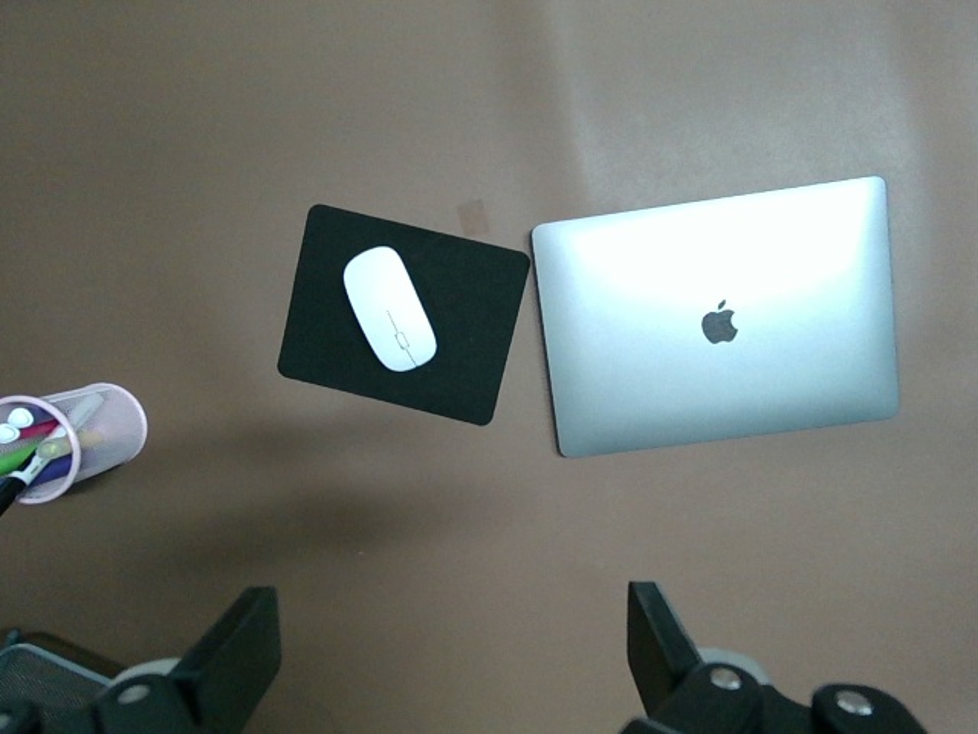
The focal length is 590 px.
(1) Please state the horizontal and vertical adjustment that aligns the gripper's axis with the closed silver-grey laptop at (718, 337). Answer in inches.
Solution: right: 8.2; up: 2.5
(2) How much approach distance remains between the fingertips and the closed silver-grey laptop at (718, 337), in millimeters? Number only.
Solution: 363
